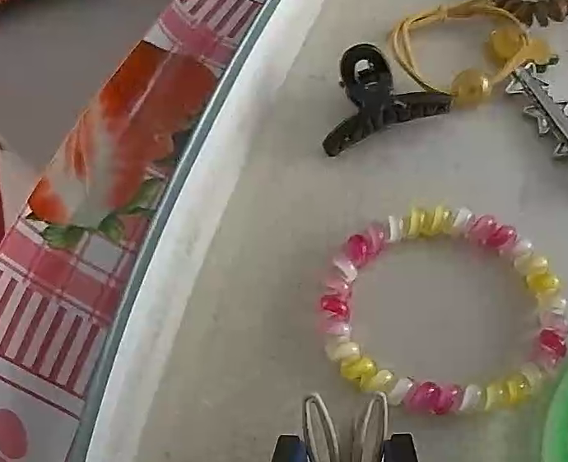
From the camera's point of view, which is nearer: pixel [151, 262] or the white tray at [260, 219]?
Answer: pixel [151, 262]
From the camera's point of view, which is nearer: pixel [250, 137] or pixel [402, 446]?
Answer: pixel [402, 446]
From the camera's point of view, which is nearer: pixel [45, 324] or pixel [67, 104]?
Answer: pixel [45, 324]
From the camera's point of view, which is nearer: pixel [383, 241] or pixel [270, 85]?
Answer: pixel [383, 241]
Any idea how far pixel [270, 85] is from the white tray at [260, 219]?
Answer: 4.9cm
